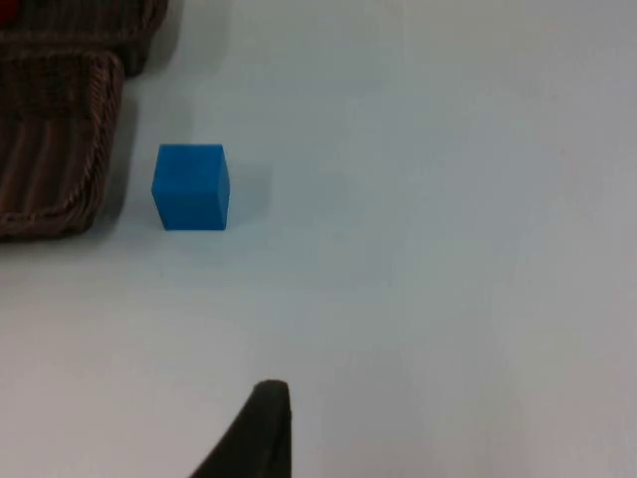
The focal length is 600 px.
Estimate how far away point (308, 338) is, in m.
0.43
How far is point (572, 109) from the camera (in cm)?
57.0
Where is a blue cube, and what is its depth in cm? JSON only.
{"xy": [191, 183], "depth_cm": 45.0}
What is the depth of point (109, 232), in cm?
48.6
